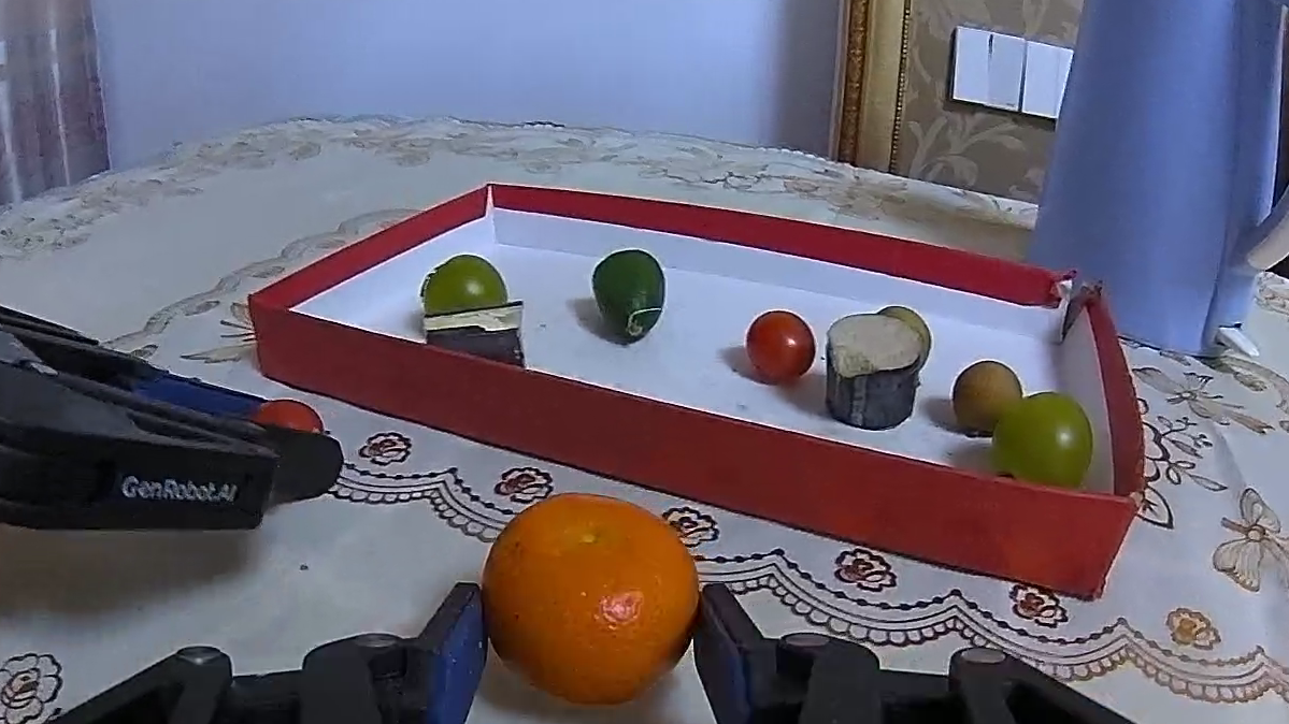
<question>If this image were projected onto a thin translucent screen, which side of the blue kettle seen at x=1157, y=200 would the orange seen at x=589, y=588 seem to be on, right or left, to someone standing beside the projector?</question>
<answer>Left</answer>
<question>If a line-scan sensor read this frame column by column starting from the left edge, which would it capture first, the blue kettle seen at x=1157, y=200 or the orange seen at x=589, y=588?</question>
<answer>The orange</answer>
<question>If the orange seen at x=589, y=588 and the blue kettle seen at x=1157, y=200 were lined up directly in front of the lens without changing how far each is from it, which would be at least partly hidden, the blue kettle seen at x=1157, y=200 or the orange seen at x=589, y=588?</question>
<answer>The blue kettle</answer>
